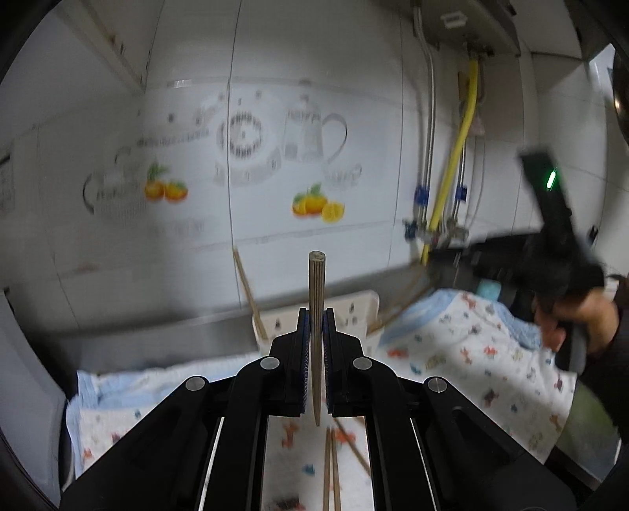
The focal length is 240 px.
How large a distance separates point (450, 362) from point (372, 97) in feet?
1.75

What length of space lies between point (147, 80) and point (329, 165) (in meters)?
0.32

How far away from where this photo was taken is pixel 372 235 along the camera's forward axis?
1.593ft

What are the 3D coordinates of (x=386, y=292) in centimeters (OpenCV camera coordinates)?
(15.7, 8.6, 53.5)

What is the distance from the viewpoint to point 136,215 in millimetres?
271

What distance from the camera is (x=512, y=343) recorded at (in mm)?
421

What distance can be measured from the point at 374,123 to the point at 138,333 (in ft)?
1.80

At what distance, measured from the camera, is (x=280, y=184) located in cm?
36.0

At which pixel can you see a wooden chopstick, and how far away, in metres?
(316, 298), 0.112 metres

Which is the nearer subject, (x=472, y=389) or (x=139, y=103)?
(x=139, y=103)

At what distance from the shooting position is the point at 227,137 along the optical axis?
0.969ft

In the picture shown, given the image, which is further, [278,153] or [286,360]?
[278,153]

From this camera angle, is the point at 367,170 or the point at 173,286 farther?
the point at 367,170

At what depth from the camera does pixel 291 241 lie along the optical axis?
0.41 meters

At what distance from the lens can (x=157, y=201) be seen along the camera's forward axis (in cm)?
28.0

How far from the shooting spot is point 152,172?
0.26 m

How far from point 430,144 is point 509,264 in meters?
0.37

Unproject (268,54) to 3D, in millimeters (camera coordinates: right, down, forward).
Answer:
(-73, -298, 265)
